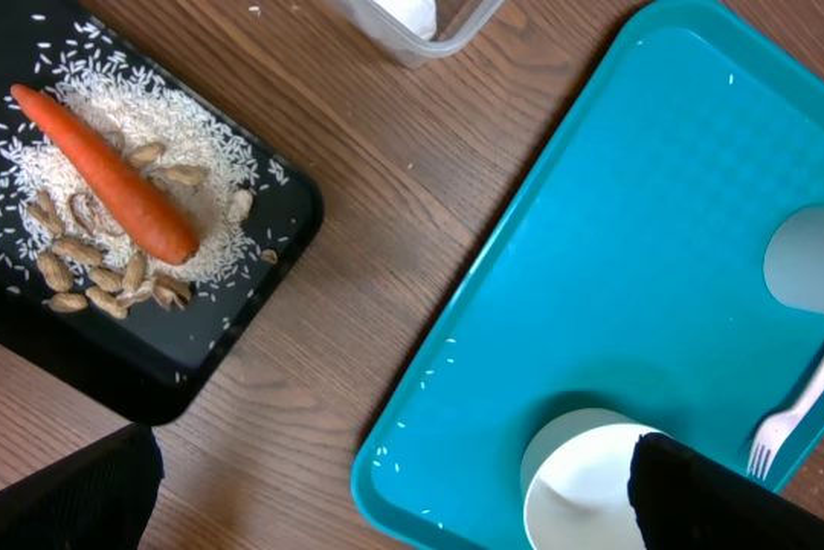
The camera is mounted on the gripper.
closer to TCP (the black tray @ [139, 361]/the carrot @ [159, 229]) = carrot
gripper lateral delta to the teal tray @ [614, 312] (inches; use signs: + is right) = 6.0
